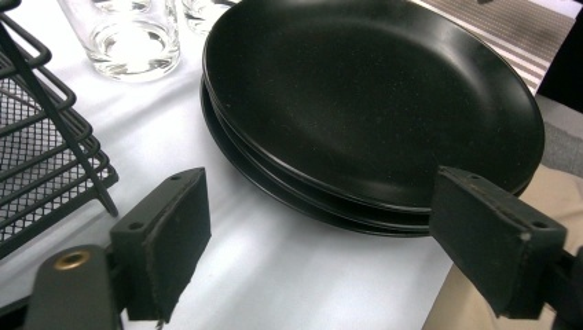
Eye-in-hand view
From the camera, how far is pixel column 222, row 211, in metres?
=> The depth is 0.17 metres.
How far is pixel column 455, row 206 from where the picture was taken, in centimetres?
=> Close to 8 centimetres.
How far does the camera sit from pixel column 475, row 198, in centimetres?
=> Somewhere near 8 centimetres.
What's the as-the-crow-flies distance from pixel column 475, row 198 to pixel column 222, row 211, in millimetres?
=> They're about 126 millimetres apart.
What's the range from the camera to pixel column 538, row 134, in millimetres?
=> Approximately 175 millimetres.
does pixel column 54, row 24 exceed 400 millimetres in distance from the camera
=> no
